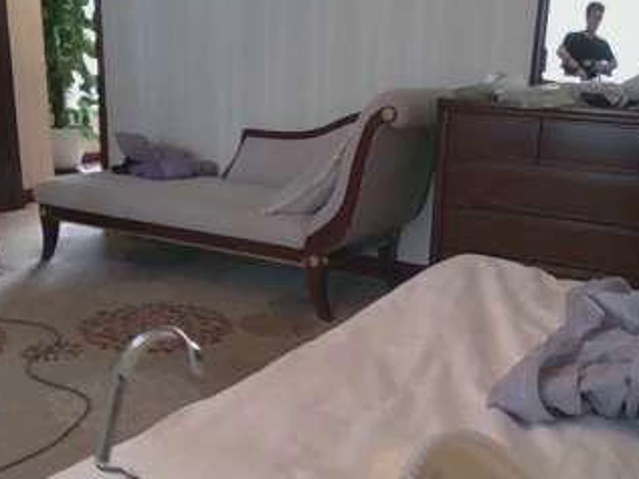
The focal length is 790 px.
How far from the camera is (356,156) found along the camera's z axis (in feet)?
9.472

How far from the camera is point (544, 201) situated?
2.838m

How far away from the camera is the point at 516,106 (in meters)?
2.832

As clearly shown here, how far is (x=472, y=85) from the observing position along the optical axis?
3345mm

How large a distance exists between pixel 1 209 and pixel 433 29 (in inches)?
109.63

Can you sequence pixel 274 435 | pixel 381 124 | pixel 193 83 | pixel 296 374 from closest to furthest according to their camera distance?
pixel 274 435, pixel 296 374, pixel 381 124, pixel 193 83

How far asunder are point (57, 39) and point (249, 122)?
6.798 ft

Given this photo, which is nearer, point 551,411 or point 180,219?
point 551,411

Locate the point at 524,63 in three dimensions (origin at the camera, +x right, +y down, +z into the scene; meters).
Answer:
(0.817, -0.692, 3.227)

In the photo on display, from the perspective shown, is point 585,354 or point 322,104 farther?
point 322,104

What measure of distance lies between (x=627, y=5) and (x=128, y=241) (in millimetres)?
2569

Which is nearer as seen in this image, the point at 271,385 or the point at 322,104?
the point at 271,385

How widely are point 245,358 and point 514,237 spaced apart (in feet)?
3.535

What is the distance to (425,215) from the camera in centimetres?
352.4

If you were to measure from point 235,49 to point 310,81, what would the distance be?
42.5 cm

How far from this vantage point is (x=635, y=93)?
272.6 centimetres

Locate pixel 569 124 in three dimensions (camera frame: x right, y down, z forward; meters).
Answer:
(0.857, -0.391, 2.756)

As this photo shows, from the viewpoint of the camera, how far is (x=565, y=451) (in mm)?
806

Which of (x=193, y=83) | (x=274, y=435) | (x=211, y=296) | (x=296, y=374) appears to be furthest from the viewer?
(x=193, y=83)

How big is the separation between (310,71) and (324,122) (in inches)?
9.10

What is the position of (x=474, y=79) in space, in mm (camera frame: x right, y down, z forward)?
(638, -649, 3342)

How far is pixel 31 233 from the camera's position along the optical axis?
166.33 inches

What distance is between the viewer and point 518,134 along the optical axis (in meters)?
2.846
